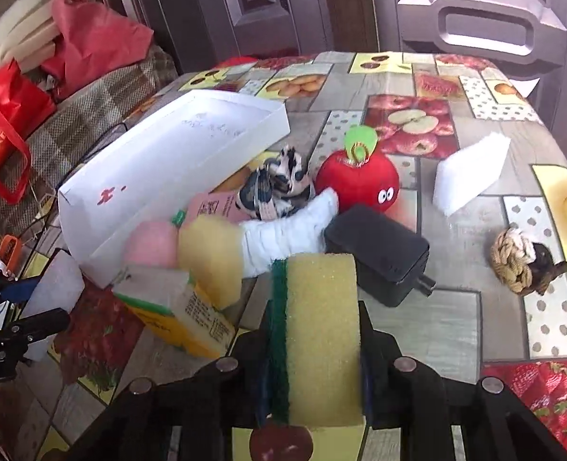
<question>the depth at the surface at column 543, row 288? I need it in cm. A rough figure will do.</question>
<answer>14 cm</answer>
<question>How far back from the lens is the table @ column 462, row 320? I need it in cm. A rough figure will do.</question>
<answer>17 cm</answer>
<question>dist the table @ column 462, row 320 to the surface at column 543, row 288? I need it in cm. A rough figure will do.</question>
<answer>6 cm</answer>
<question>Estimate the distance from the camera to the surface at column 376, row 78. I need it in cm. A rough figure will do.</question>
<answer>45 cm</answer>
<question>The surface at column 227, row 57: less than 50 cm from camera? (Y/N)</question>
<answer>N</answer>
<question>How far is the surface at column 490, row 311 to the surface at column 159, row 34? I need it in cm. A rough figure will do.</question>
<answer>106 cm</answer>
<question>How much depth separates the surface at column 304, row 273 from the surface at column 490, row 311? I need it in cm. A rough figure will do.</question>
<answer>6 cm</answer>
